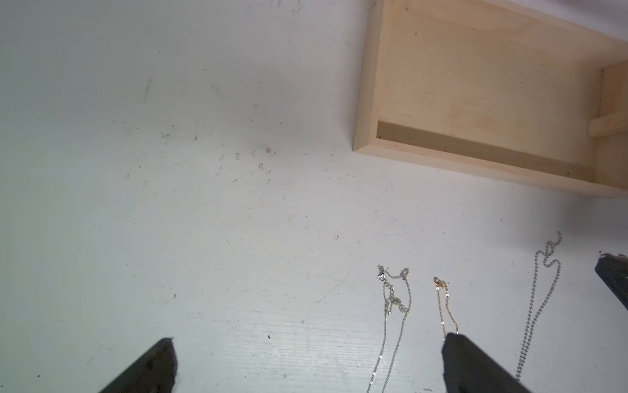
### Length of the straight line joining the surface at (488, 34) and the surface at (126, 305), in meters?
0.421 m.

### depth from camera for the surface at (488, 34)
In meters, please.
0.291 m.

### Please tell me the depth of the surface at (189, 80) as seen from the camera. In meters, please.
0.232 m.

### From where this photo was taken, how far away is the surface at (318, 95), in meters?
0.255 m.

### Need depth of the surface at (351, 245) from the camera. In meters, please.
0.260 m.

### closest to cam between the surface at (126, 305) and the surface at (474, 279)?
The surface at (126, 305).

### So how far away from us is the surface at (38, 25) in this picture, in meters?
0.210 m.

